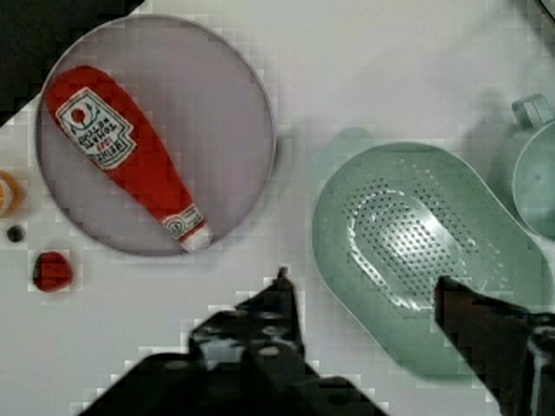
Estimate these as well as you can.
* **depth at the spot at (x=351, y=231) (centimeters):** 54.5
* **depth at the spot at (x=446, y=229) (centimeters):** 54.3
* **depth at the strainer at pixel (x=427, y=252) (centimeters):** 54.6
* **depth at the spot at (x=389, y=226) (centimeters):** 54.7
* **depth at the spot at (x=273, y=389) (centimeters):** 9.4
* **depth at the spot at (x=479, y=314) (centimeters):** 15.3
